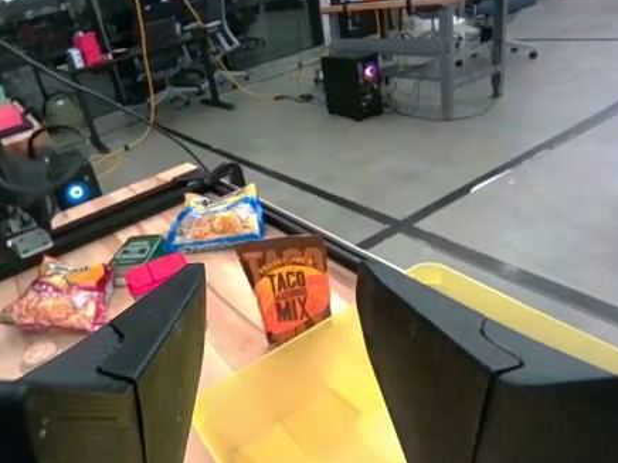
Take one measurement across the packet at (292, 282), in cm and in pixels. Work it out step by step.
True size: about 6.6 cm
Opposite edges: (256, 295), (324, 272)
Size in pixels = sqrt((324 - 256)^2 + (295 - 272)^2) = 72 px
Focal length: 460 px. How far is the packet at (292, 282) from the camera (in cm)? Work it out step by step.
Distance = focal length * true size / size in pixels = 460 * 6.6 / 72 = 42.2 cm
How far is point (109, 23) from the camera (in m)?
4.435
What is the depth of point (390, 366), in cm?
9.7
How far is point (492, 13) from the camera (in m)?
3.249
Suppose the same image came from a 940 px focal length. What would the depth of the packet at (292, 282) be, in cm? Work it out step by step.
Distance = focal length * true size / size in pixels = 940 * 6.6 / 72 = 86.2 cm
